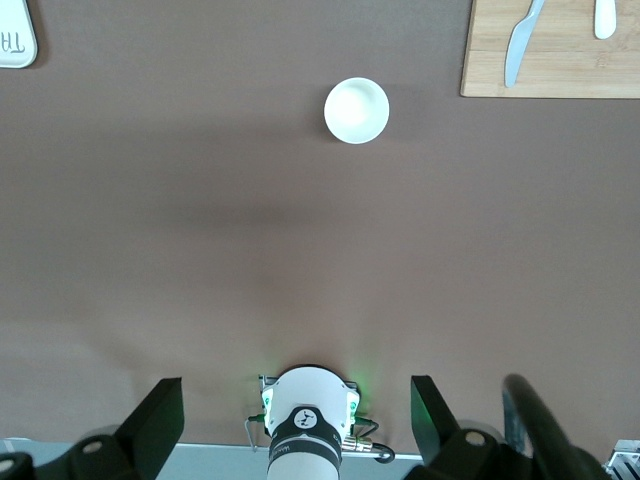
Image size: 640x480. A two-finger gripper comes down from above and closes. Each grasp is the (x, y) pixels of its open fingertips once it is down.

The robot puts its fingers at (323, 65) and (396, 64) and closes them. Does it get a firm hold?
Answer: No

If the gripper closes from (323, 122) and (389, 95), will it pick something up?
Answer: Yes

